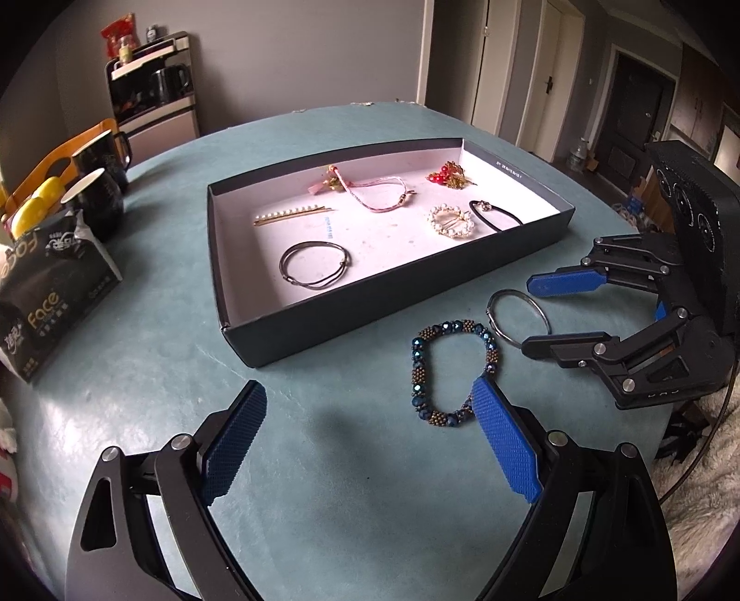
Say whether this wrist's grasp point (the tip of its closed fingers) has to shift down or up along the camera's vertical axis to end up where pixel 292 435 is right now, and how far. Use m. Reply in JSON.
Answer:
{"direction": "down", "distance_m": 0.029}

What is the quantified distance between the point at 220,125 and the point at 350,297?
1.445m

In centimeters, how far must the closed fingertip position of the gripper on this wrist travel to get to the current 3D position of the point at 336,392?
2.2

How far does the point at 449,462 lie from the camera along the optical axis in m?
0.118

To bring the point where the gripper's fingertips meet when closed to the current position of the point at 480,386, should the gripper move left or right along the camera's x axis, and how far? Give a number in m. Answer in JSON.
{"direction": "right", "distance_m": 0.045}

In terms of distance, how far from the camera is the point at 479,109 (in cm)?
191.2

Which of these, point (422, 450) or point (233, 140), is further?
point (233, 140)

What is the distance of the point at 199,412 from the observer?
0.128 m

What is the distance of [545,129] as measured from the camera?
234.8cm

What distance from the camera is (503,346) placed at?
0.528 feet

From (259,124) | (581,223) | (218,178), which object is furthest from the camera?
(259,124)

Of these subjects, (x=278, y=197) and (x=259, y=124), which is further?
(x=259, y=124)

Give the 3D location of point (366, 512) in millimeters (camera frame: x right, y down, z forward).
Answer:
(-1, 92, 103)

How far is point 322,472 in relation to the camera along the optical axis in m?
0.115

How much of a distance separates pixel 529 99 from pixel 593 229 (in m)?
2.585

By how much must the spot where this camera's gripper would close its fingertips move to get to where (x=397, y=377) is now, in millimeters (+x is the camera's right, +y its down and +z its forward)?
(15, 4, 17)

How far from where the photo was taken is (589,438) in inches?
4.67

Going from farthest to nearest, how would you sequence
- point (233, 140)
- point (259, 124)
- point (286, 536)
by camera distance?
1. point (259, 124)
2. point (233, 140)
3. point (286, 536)

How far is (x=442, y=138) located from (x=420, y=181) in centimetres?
6.9

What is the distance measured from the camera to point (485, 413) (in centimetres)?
9.8

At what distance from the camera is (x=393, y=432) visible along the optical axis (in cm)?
12.9

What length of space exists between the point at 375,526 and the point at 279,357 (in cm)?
10.0

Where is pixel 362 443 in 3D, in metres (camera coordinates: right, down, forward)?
(-0.003, 0.066, 0.125)

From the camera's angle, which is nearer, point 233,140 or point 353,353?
point 353,353

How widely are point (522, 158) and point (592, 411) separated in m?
0.430

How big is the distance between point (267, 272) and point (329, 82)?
1501mm

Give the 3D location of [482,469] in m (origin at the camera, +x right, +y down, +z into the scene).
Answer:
(0.055, 0.080, 0.115)
